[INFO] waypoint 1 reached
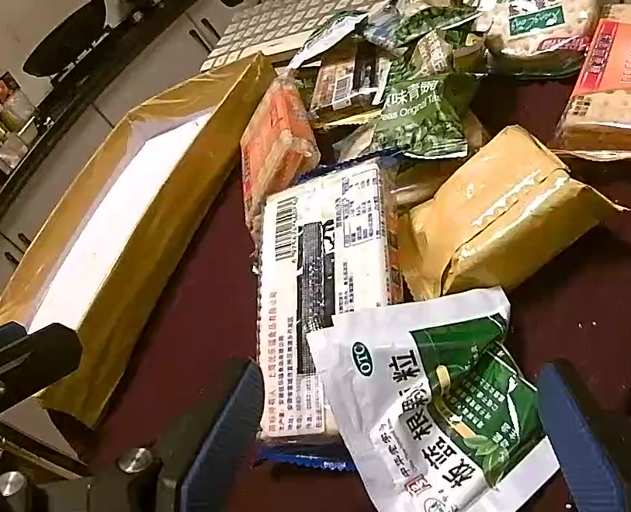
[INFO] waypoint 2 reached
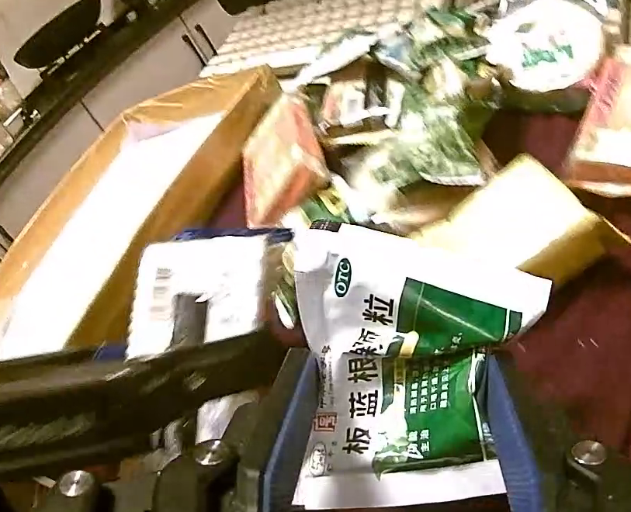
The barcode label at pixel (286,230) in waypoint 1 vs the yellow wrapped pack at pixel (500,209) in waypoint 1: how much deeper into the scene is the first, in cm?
4 cm.

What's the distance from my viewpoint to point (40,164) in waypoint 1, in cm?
96 cm.

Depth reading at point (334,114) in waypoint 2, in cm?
28 cm.

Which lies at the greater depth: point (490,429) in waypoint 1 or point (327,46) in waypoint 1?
Point (327,46) in waypoint 1.

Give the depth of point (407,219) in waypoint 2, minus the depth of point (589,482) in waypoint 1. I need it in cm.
13 cm.

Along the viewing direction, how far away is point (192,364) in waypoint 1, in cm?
23 cm.

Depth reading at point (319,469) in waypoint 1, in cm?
16 cm.

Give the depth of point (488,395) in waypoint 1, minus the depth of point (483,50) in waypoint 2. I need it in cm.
-11 cm.

